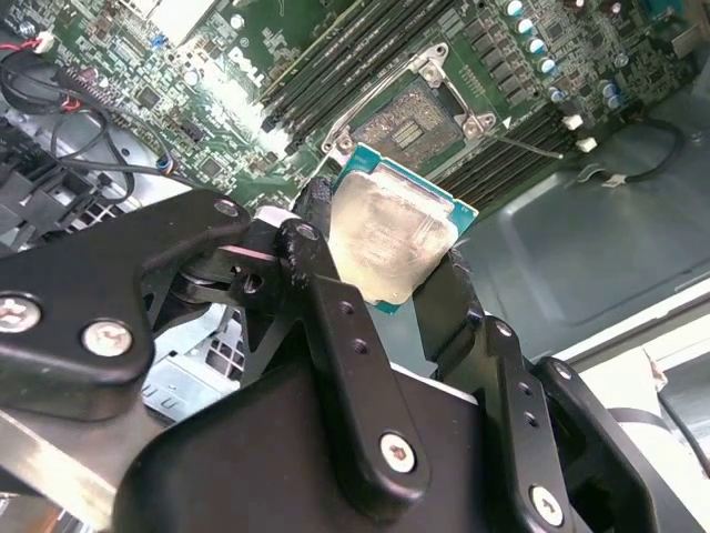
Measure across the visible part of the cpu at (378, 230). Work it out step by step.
Real span ≈ 4.2 cm
Edges: (331, 202), (437, 265)
Span in pixels = √((437 − 331)² + (265 − 202)²) = 123 px
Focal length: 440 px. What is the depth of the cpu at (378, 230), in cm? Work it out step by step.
Distance = focal length × real span / span in pixels = 440 × 4.2 / 123 = 15.0 cm
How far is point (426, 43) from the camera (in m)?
0.265
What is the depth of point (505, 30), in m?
0.260
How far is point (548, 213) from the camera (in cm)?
29.8
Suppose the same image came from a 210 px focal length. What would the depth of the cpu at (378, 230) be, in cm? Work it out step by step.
Distance = focal length × real span / span in pixels = 210 × 4.2 / 123 = 7.2 cm
